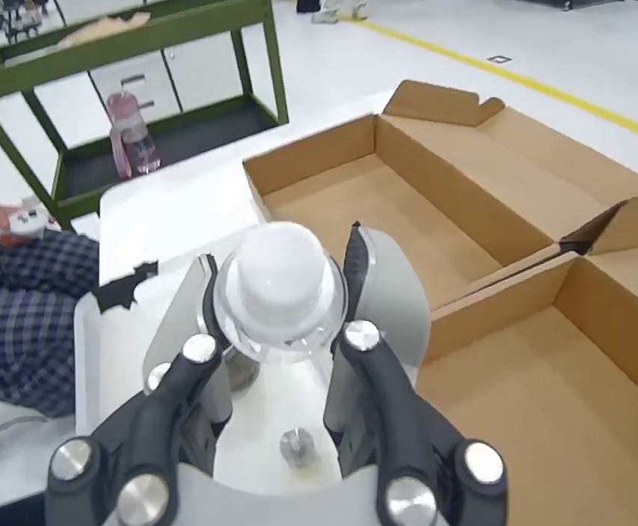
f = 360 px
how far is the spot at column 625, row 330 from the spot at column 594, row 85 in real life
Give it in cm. 231.6
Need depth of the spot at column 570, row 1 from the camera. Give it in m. 2.872
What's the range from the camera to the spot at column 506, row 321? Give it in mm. 345
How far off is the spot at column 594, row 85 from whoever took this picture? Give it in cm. 193.7
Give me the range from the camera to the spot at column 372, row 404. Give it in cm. 7.8
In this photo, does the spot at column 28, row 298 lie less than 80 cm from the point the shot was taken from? Yes
